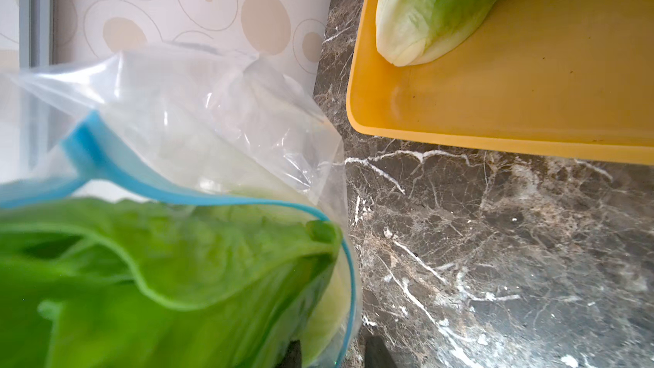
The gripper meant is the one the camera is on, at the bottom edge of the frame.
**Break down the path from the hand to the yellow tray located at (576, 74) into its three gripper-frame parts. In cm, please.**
Right: 18.7 cm, up: 8.2 cm, forward: 15.8 cm

